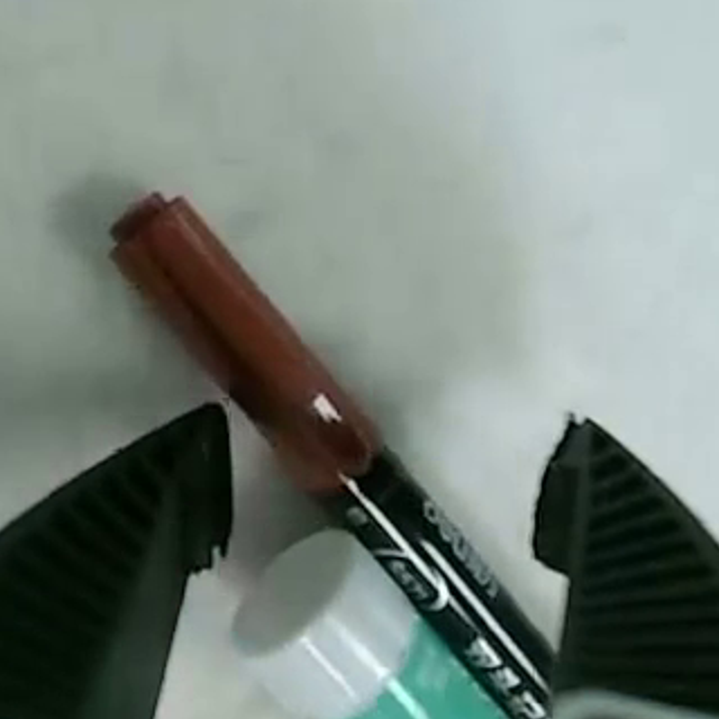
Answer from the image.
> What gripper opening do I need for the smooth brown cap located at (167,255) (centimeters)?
1.3 centimeters.
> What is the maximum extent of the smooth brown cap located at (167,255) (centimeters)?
4.8 centimeters.
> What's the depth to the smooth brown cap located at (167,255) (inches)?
5.3 inches.
